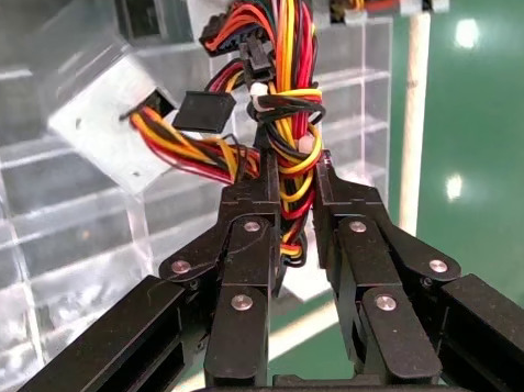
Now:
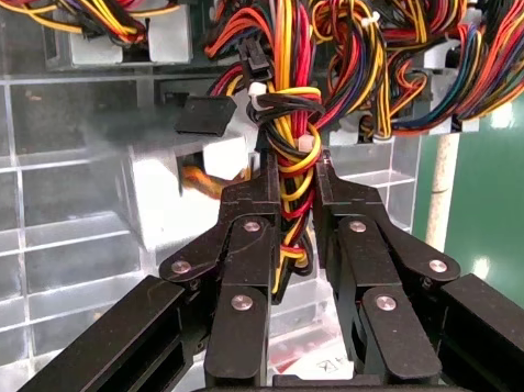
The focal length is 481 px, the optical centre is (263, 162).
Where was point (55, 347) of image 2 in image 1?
[49, 270]
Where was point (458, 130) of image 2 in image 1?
[429, 9]
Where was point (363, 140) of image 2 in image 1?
[335, 20]
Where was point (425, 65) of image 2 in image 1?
out of view
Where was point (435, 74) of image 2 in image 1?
out of view
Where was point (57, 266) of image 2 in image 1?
[37, 187]
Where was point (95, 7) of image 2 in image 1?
out of view
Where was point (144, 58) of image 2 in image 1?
out of view
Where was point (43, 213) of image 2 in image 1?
[14, 133]
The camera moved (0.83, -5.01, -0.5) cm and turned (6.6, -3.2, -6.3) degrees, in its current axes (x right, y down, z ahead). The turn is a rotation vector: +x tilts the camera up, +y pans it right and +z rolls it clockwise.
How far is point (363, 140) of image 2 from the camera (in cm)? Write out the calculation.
Same point in image 1: (335, 20)
Lens distortion: small
Without the rotation = (335, 20) rotated by (-6.6, 3.2, 6.3) degrees = (372, 87)
Parallax in y = 87 - 140 = -53 px
Pixels from centre = 87 - 162 = -75 px
Depth = (focal length * move down - pixels from centre * move ahead) / parallax = (481 * (-5.01) - (-75) * (-0.5)) / (-53) = (-2409.81 - 37.5) / (-53) = -2447.31 / (-53) = 46.2 cm
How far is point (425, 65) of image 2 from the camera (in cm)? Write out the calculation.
Same point in image 1: out of view, so can't triangulate
Depth ≈ 48.8 cm
